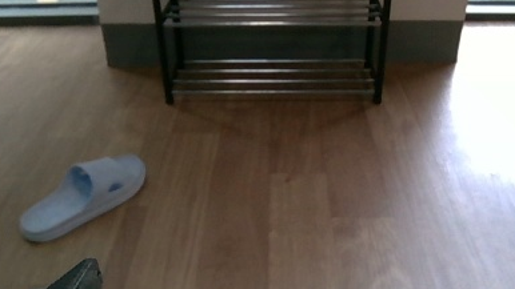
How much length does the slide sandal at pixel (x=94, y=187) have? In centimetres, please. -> 23.2cm
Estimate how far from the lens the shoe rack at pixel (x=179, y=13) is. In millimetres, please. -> 1266mm
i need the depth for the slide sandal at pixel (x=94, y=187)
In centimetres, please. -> 88.5cm
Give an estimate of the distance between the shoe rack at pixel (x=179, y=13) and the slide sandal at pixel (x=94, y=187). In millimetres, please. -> 553mm
